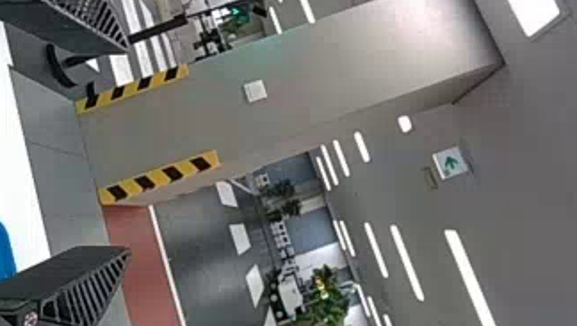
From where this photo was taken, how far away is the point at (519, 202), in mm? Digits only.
2881
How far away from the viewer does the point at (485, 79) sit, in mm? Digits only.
2719
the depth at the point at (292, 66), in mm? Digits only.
2494
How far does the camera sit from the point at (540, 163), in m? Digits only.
2.499
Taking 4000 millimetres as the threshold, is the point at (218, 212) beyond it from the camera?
yes
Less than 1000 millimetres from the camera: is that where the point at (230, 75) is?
no
